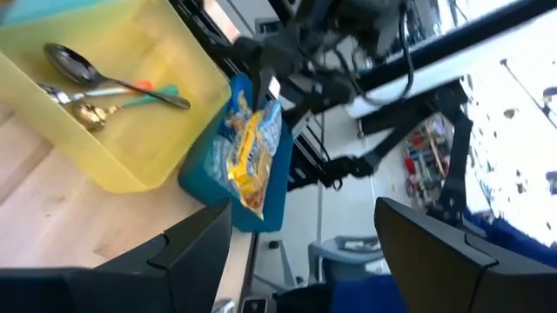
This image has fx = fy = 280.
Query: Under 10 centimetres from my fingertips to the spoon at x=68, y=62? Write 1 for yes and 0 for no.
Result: 0
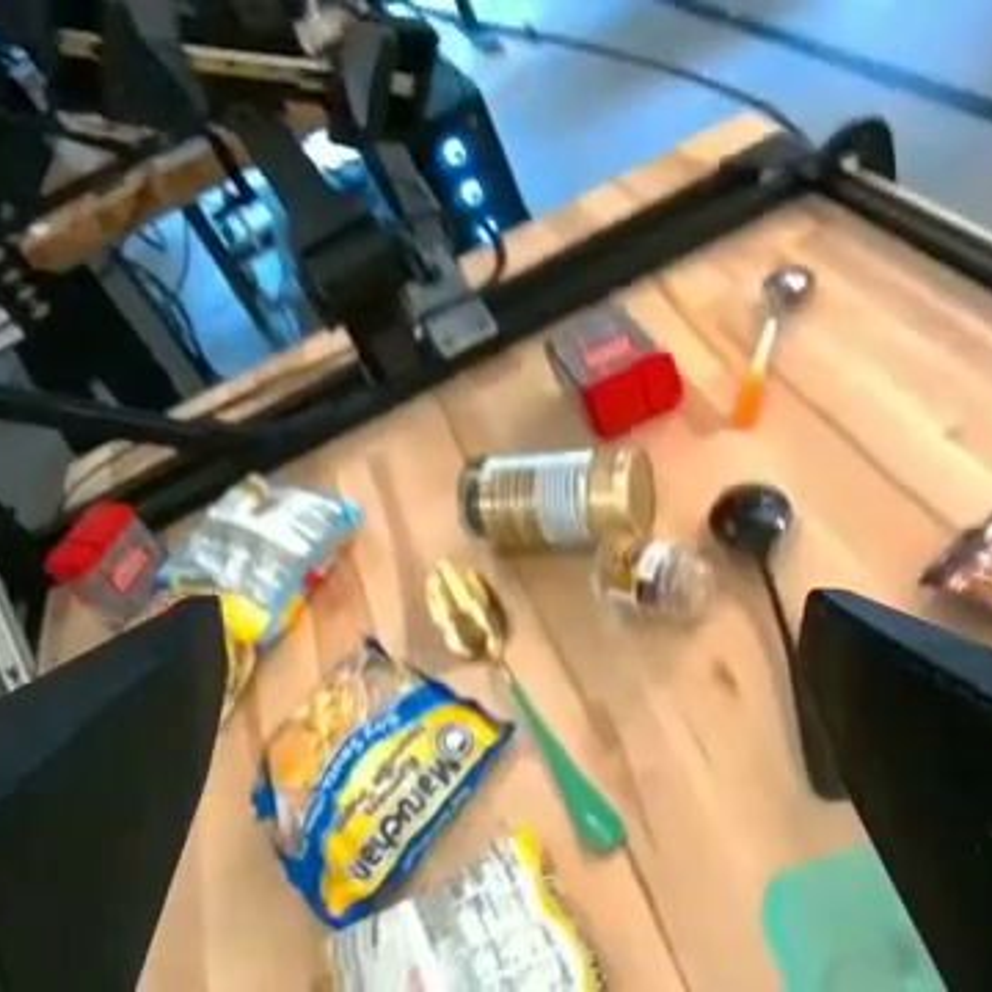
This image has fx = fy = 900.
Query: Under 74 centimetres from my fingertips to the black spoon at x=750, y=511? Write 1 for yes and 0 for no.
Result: 1
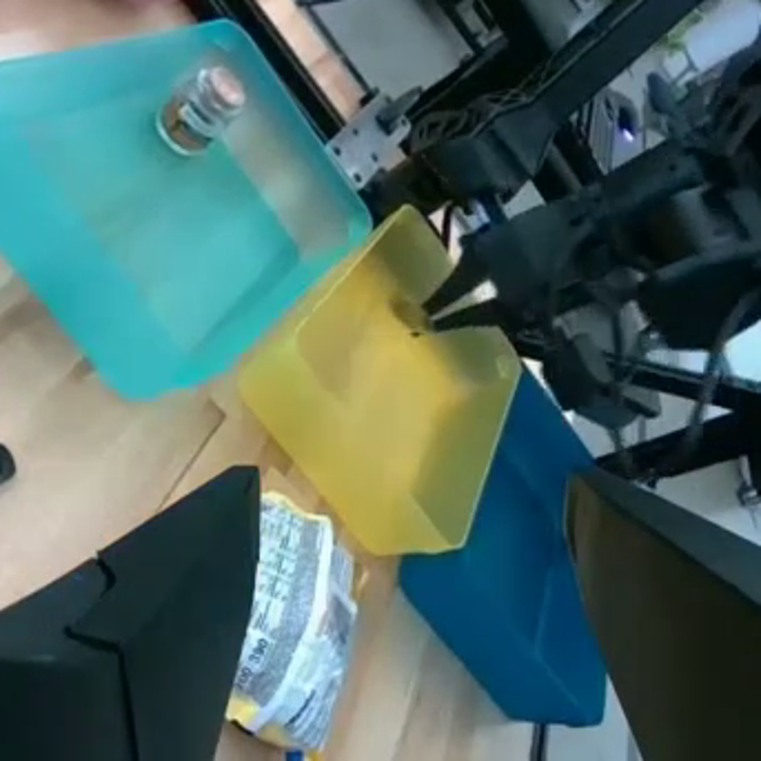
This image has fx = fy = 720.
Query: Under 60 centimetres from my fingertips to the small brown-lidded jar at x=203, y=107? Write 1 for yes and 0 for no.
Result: 1
